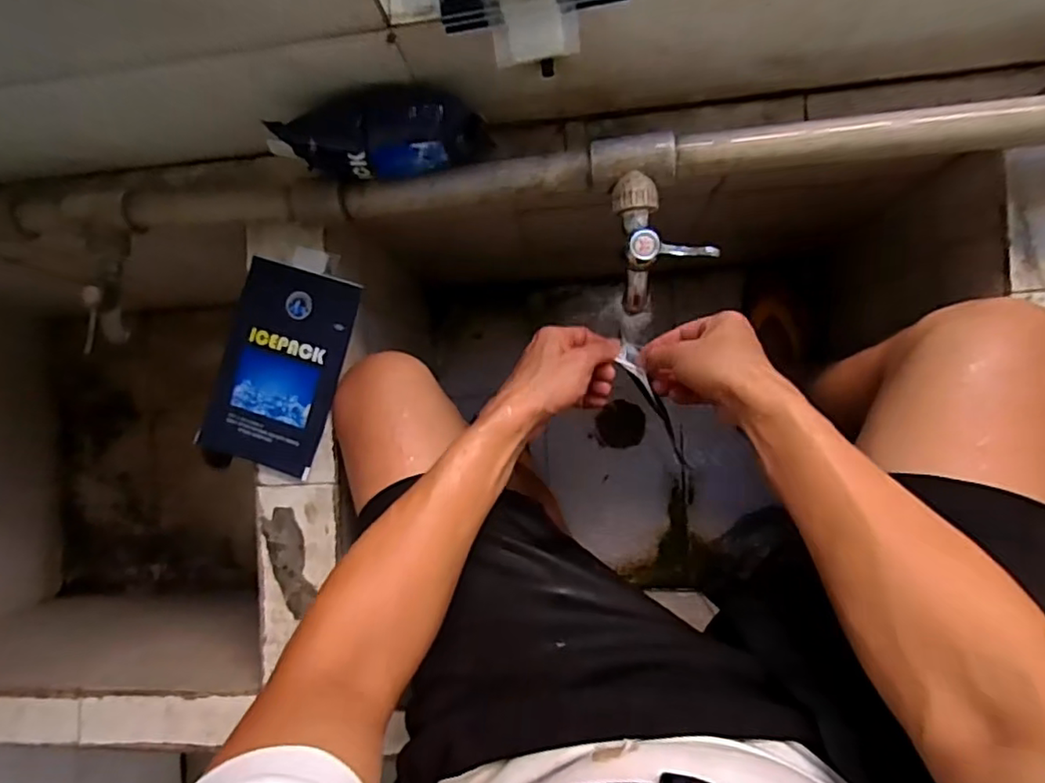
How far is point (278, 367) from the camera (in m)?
0.58
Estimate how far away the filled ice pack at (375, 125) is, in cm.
48.1
